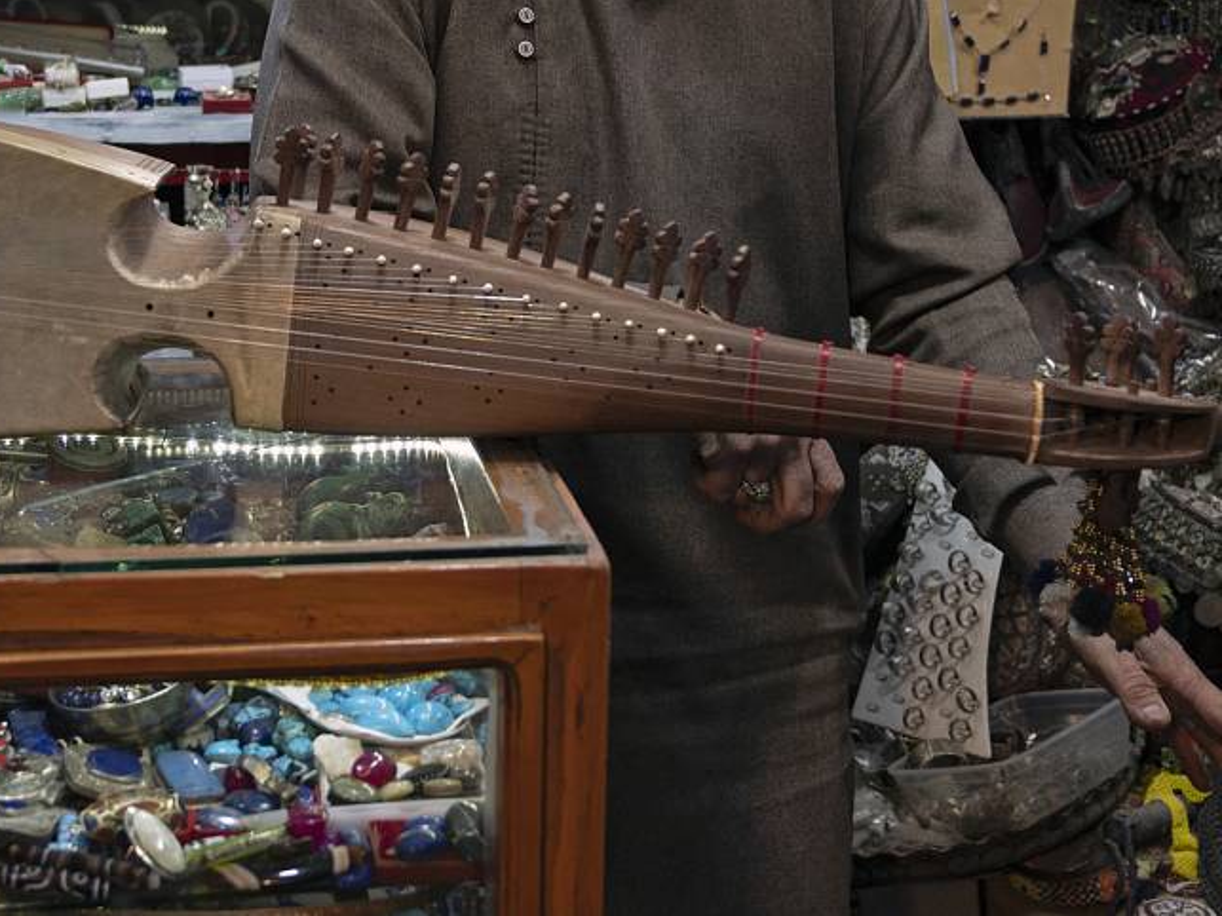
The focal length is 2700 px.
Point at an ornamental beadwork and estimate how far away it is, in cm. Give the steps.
Pixel: (1108, 580)
Edges: (1082, 502), (1131, 647)
Span in pixels = √((1131 − 1082)² + (647 − 502)²) = 153 px
Real span ≈ 8.6 cm
Distance = focal length × real span / span in pixels = 2700 × 8.6 / 153 = 151.8 cm
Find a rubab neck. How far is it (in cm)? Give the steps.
Pixel: (582, 356)
Edges: (291, 316), (1038, 424)
Span in pixels = √((1038 − 291)² + (424 − 316)²) = 755 px
Real span ≈ 41.5 cm
Distance = focal length × real span / span in pixels = 2700 × 41.5 / 755 = 148.4 cm
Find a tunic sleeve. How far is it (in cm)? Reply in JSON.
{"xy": [939, 263], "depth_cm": 173.0}
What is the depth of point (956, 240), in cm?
173.7
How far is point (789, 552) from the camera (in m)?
1.775
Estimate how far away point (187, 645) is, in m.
1.305
